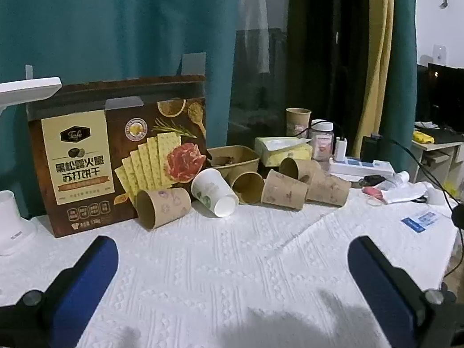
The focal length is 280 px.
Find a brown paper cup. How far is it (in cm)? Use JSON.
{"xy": [159, 207], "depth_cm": 45.6}
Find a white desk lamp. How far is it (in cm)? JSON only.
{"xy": [5, 229], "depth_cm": 36.3}
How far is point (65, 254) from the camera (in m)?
0.38
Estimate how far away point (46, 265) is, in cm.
34.7
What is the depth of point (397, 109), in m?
1.07
